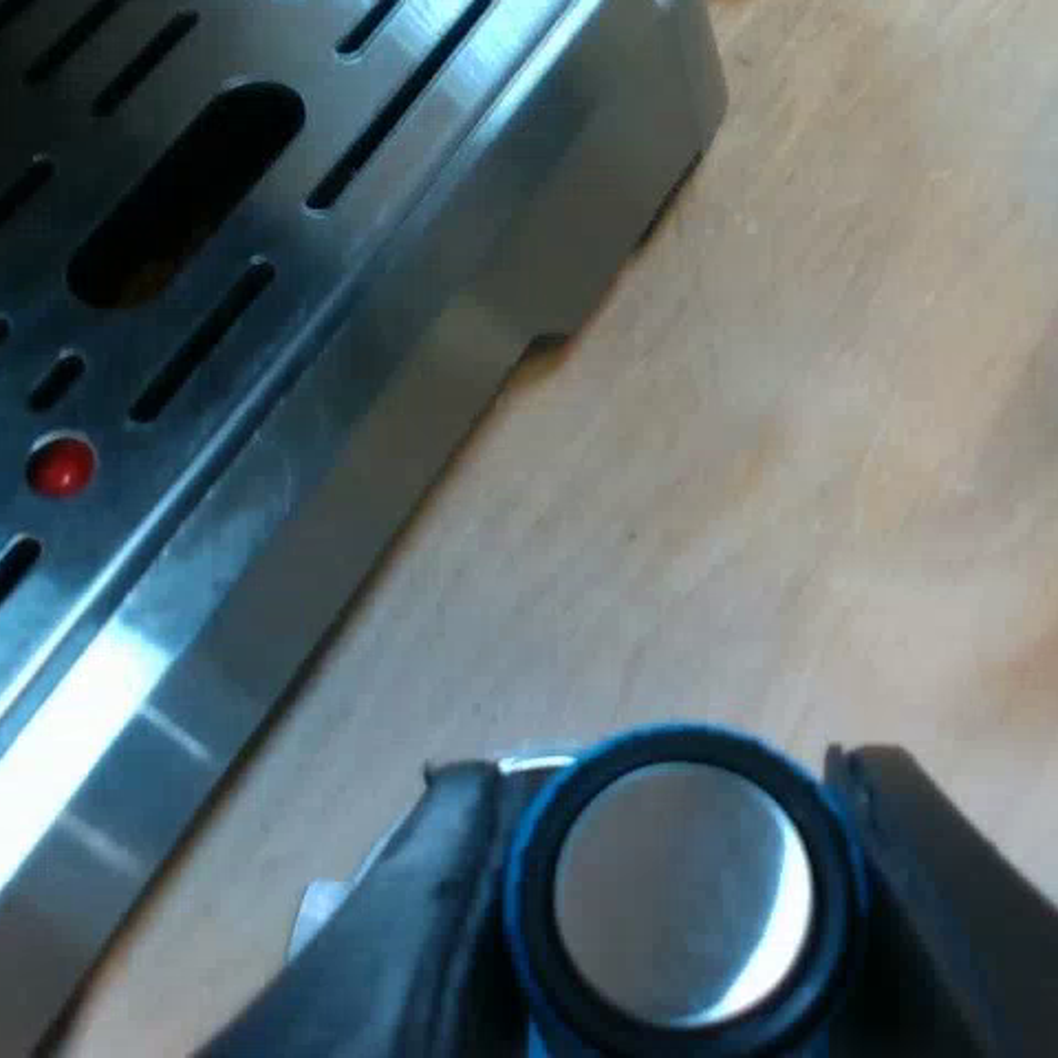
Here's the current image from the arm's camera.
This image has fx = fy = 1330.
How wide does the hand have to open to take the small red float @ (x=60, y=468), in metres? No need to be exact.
0.01 metres
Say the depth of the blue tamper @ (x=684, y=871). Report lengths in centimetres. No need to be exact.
9 centimetres
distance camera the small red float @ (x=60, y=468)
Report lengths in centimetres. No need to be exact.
21 centimetres
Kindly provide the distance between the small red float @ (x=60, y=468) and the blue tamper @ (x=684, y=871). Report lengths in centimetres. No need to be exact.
16 centimetres
